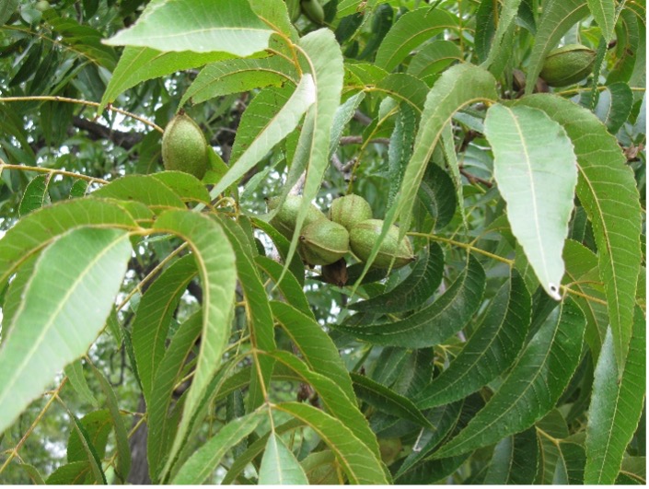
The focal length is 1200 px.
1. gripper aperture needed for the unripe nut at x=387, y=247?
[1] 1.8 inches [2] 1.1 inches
[2] 1.1 inches
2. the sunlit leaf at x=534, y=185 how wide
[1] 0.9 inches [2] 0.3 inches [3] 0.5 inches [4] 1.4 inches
[4] 1.4 inches
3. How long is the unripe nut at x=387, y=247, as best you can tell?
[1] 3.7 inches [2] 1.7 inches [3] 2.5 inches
[2] 1.7 inches
